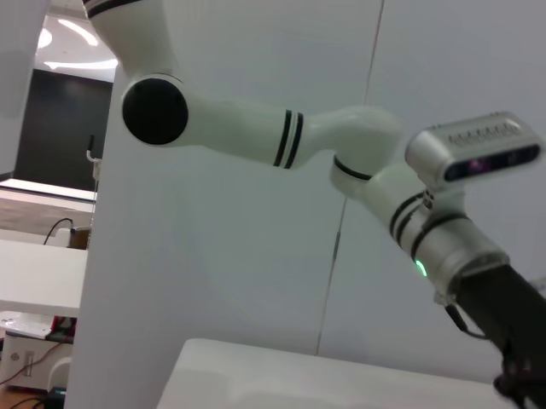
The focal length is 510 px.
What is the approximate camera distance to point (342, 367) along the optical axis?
0.799 m

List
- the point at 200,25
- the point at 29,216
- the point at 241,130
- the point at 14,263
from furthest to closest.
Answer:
the point at 29,216, the point at 14,263, the point at 200,25, the point at 241,130

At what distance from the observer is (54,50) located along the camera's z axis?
4.130m

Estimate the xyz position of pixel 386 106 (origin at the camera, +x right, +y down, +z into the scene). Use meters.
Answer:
(0.173, -0.162, 0.838)

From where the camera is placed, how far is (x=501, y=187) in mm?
869

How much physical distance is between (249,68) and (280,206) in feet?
0.738

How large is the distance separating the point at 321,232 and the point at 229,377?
0.285 meters

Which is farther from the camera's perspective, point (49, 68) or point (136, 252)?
point (49, 68)

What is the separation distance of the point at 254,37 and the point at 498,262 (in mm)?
521

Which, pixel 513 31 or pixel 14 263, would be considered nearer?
pixel 513 31

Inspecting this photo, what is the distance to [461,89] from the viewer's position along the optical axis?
33.32 inches

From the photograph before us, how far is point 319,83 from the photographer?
0.826 metres

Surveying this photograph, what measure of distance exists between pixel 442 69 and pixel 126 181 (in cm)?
53.7

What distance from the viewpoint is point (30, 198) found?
424.5 cm

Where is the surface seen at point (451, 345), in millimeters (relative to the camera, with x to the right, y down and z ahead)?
(296, 240, 892)

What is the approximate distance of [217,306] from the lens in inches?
33.61

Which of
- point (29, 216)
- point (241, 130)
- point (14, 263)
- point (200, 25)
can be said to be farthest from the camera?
point (29, 216)

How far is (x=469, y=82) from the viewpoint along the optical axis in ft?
2.776

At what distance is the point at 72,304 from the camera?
1047 millimetres

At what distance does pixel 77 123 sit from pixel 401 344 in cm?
392.9

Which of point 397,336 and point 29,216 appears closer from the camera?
point 397,336

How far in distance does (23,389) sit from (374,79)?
2235mm

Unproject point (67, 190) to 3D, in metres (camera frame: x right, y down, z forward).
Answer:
(-1.730, -0.127, 4.268)
